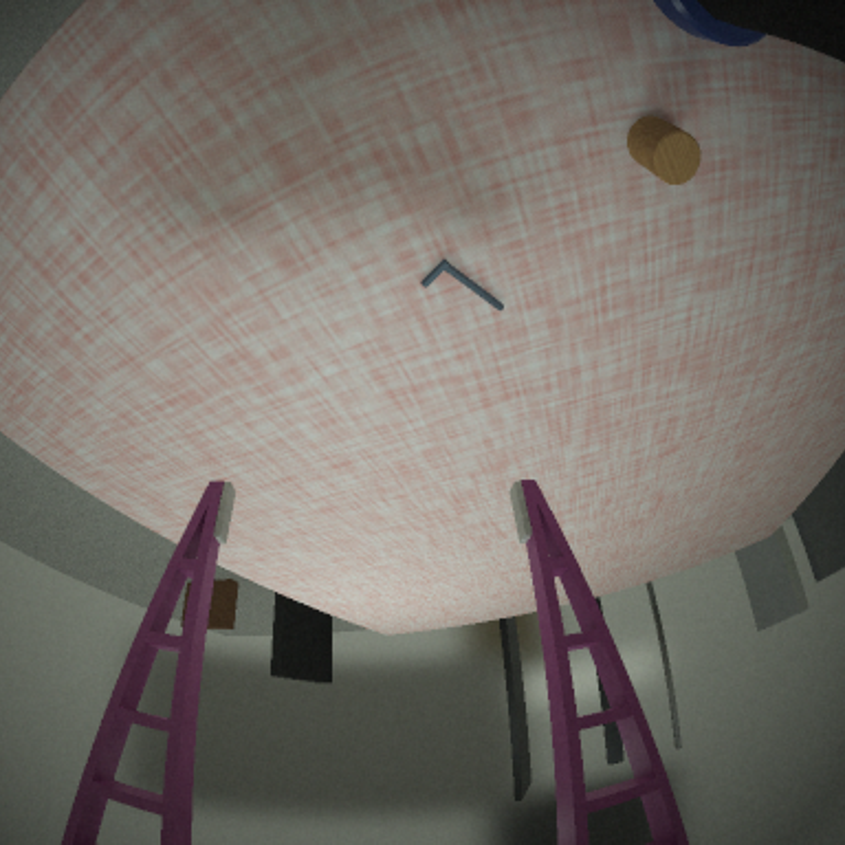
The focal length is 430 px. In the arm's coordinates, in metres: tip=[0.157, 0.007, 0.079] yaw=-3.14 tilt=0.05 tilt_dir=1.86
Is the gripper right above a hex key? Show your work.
Hex key: at (465, 280)
Spot straight below the gripper: (368, 239)
Offset right in the picture ≈ 0.058 m
Offset up in the picture ≈ -0.024 m
Picture right, in the arm's axes = (cos(yaw), sin(yaw)) = (cos(-3.14), sin(-3.14)) = (-1.000, -0.002)
Picture up, in the arm's axes = (-sin(yaw), cos(yaw)) = (0.002, -1.000)
Move = offset right × picture right + offset up × picture up = 0.058 × (-1.000, -0.002) + (-0.024) × (0.002, -1.000) = (-0.058, 0.024) m
Goal = tip + move = (0.157, 0.007) + (-0.058, 0.024) = (0.099, 0.031) m
Length of the move = √((-0.058)² + 0.024²) = 0.063 m
Lined up (within 0.02 m)? 0.063 ≥ 0.02, so no
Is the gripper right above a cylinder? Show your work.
Cylinder: at (663, 150)
Spot straight below the gripper: (368, 239)
Offset right in the picture ≈ 0.143 m
Offset up in the picture ≈ 0.083 m
Picture right, in the arm's axes = (cos(yaw), sin(yaw)) = (cos(-3.14), sin(-3.14)) = (-1.000, -0.002)
Picture up, in the arm's axes = (-sin(yaw), cos(yaw)) = (0.002, -1.000)
Move = offset right × picture right + offset up × picture up = 0.143 × (-1.000, -0.002) + 0.083 × (0.002, -1.000) = (-0.143, -0.083) m
Goal = tip + move = (0.157, 0.007) + (-0.143, -0.083) = (0.014, -0.076) m
Length of the move = √((-0.143)² + (-0.083)²) = 0.165 m
Lined up (within 0.02 m)? 0.165 ≥ 0.02, so no
